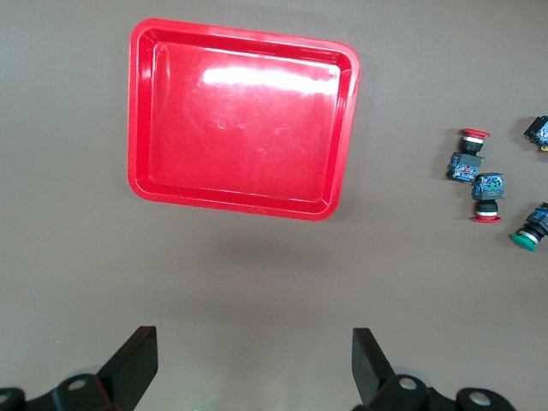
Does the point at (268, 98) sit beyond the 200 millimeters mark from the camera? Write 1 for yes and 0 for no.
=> 1
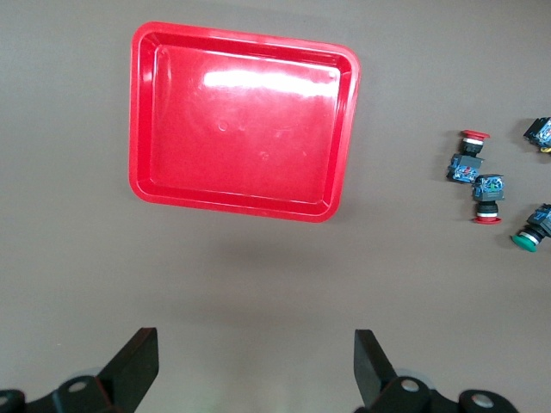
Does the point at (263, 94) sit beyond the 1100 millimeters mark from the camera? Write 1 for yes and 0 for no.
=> 0
